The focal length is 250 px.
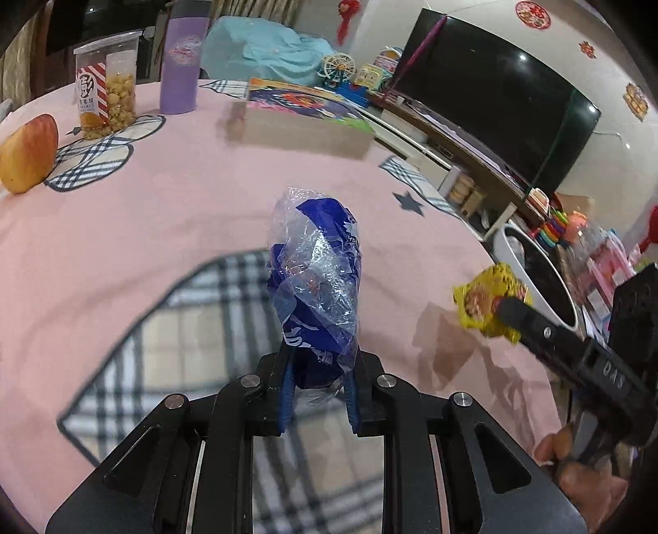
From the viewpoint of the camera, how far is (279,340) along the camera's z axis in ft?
0.45

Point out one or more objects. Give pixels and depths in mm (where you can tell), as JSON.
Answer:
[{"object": "pink tablecloth", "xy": [165, 214], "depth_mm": 165}, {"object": "yellow wrapper", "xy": [481, 298], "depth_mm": 151}, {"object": "white bin", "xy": [535, 279]}, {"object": "crumpled blue plastic bag", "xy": [317, 284], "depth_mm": 101}]

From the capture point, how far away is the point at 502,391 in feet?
0.50

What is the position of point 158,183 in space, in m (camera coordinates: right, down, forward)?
(-0.140, -0.077, 0.183)

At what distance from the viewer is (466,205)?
1.19 meters

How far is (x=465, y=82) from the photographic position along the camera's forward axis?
94.0cm

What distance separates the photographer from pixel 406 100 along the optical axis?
127.6 cm

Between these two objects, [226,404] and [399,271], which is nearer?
[226,404]

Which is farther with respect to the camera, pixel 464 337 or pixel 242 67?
pixel 242 67

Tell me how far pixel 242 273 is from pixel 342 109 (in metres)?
0.32

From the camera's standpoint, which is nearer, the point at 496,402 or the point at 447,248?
the point at 496,402

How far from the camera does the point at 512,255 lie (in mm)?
243

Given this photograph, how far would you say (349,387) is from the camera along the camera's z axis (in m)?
0.08

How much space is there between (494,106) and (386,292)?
145.9 cm

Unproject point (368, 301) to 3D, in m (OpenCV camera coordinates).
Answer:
(0.036, 0.022, 0.173)

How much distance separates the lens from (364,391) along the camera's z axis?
0.07 meters

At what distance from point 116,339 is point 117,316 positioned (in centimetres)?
1.4

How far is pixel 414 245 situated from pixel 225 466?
0.768ft
